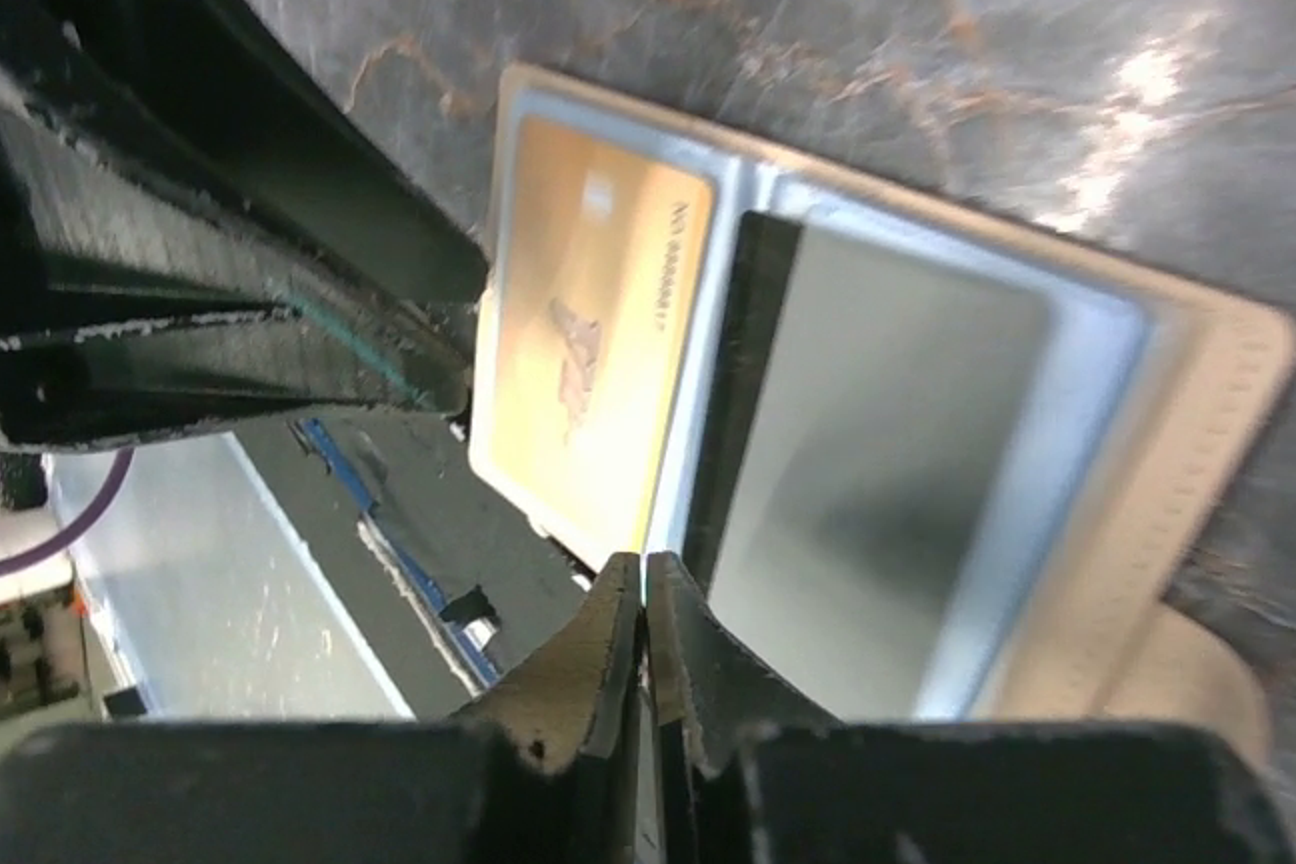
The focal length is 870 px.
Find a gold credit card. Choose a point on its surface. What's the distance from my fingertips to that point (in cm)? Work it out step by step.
Where the fingertips would meet: pixel (645, 568), depth: about 14.9 cm
Gold credit card: pixel (605, 237), depth: about 17.9 cm
Ahead = object depth - fingertip depth = 17.9 - 14.9 = 3.0 cm
Right of the fingertips: about -0.9 cm
Down from the fingertips: about -6.5 cm
Straight-line distance = sqrt(ahead^2 + right^2 + down^2) = sqrt(3.0^2 + (-0.9)^2 + (-6.5)^2) = 7.2 cm
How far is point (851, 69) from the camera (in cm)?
13.7
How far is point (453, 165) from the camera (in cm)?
22.4
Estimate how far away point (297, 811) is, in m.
0.032
